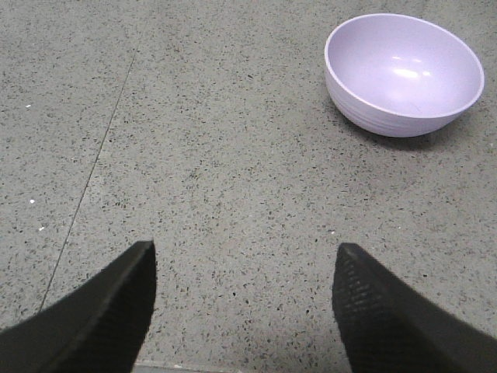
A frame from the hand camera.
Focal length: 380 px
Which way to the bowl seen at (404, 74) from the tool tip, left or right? right
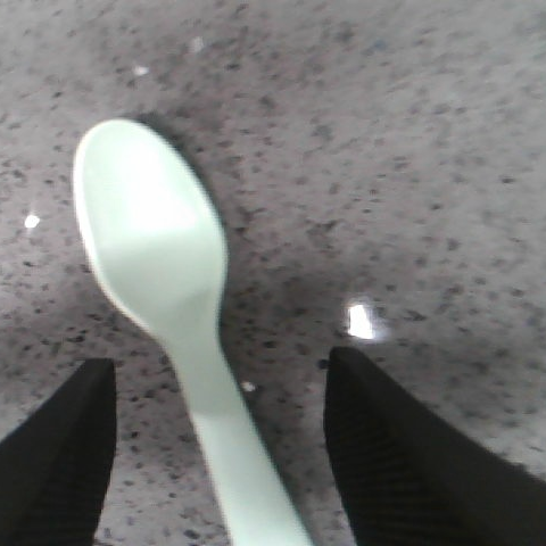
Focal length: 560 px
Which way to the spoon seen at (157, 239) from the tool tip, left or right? left
